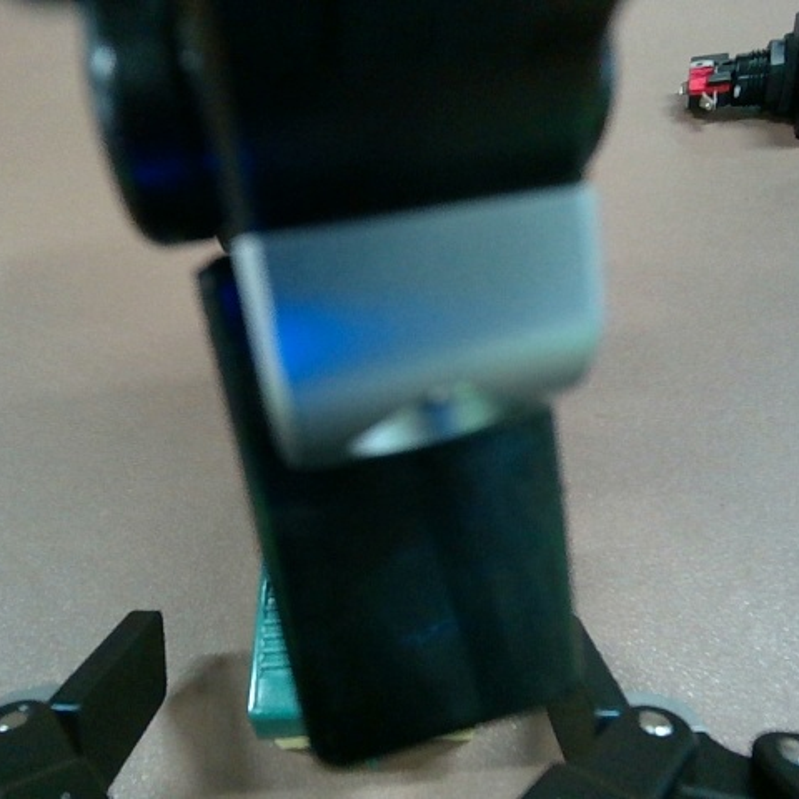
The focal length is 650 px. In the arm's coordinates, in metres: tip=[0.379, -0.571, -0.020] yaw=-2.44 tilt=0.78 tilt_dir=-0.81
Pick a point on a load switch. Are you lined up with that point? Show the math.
Load switch: pixel (270, 693)
Spot straight below the gripper: (354, 650)
Gap right in the image ~ -0.010 m
Gap up in the image ~ -0.021 m
Image right, in the arm's axes = (cos(yaw), sin(yaw)) = (cos(-2.44), sin(-2.44)) = (-0.764, -0.645)
Image up, in the arm's axes = (-sin(yaw), cos(yaw)) = (0.645, -0.764)
Move = gap right * image right + gap up * image up = -0.010 * (-0.764, -0.645) + (-0.021) * (0.645, -0.764) = (-0.006, 0.022) m
Target = tip + move = (0.379, -0.571) + (-0.006, 0.022) = (0.373, -0.549) m
Length of the move = sqrt((-0.006)**2 + 0.022**2) = 0.023 m
Lined up (within 0.02 m)? 0.023 >= 0.02, so no
